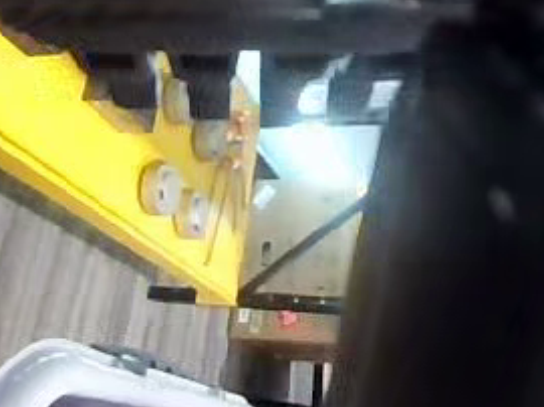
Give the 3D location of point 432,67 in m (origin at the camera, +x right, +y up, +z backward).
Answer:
(0.014, 0.012, -0.054)

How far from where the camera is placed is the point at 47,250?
1131 mm

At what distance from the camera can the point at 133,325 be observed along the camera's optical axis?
1.45 metres

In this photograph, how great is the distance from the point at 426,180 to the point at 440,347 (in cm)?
1.5

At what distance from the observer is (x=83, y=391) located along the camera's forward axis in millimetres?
359

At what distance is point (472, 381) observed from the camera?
0.05 meters

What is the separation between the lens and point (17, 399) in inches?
12.46

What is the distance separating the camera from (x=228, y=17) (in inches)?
2.22

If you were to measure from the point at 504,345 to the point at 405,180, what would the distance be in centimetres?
1.6

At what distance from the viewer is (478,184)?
5.0 cm

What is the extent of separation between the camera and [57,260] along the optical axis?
1.16 m

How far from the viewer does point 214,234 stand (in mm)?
1294

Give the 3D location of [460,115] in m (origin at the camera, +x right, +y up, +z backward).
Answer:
(0.016, 0.007, -0.051)

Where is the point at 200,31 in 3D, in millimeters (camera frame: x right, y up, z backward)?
(-8, 18, -62)
